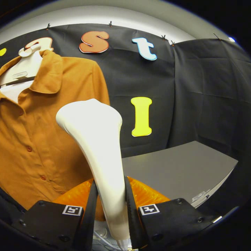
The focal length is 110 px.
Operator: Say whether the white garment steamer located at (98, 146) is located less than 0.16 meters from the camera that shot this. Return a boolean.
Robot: True
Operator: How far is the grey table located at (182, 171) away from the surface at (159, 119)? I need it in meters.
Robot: Approximately 0.663 meters.
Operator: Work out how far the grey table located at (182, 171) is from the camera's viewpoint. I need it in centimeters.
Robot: I'd say 31.5 centimeters.
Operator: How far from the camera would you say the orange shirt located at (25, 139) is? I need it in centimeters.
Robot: About 18.1 centimeters.
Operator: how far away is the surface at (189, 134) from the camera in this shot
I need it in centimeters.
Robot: Estimated at 93.5 centimeters.
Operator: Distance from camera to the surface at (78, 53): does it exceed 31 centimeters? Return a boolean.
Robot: True
